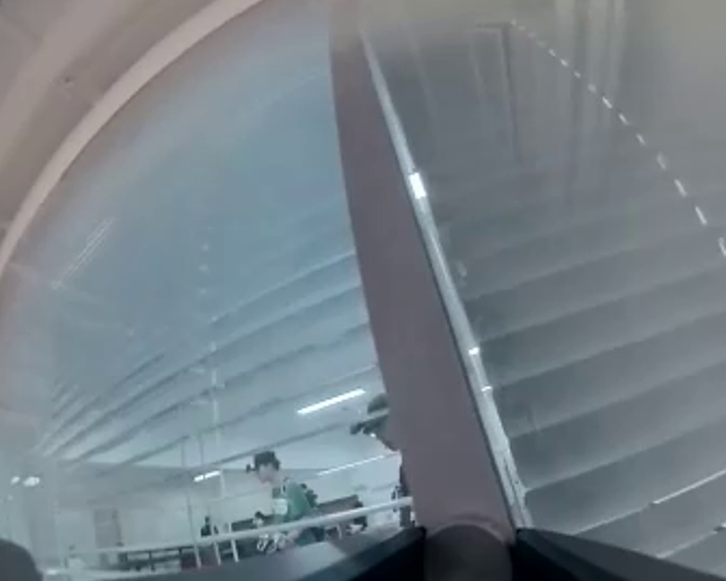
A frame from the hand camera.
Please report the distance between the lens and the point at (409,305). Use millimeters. It's about 128 mm away.
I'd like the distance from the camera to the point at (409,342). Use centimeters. 12.3 cm.
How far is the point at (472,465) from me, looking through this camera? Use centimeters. I'd say 9.4 cm.
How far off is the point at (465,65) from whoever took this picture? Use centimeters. Approximately 24.8 cm.
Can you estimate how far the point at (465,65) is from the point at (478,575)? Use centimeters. I'd say 33.2 cm.
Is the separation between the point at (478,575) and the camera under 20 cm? yes
